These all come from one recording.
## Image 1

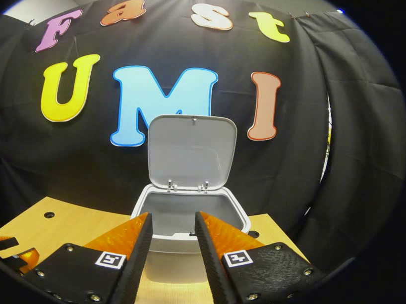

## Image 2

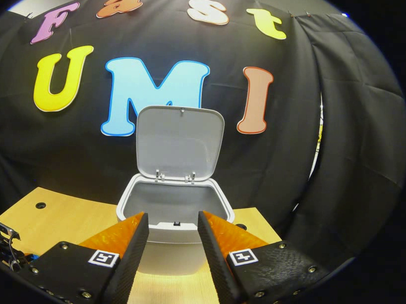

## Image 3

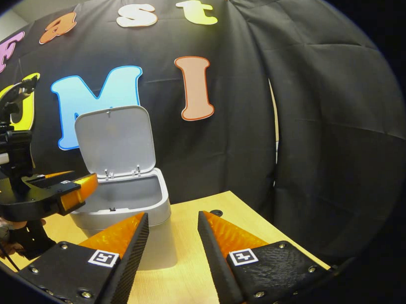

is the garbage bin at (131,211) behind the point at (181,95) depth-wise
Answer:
no
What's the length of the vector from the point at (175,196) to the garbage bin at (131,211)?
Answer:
0.488 meters
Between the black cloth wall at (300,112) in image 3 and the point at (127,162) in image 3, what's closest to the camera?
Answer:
the point at (127,162) in image 3
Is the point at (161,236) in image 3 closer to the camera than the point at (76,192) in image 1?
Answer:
yes
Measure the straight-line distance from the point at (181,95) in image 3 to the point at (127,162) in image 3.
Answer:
0.358 meters
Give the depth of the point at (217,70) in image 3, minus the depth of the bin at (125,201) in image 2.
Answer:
0.357 meters
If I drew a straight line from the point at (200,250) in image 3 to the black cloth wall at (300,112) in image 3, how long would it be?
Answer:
0.681 meters
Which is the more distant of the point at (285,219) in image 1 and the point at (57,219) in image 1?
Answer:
the point at (285,219) in image 1
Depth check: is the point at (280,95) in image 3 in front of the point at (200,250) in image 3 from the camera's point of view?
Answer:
no
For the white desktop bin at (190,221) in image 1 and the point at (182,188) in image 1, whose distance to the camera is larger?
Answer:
the white desktop bin at (190,221) in image 1
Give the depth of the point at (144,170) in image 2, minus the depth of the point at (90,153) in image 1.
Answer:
-0.097 meters
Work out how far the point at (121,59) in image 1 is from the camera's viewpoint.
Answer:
0.408 meters
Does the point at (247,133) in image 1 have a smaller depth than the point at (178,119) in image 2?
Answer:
no
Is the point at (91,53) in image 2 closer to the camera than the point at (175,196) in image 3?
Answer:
yes
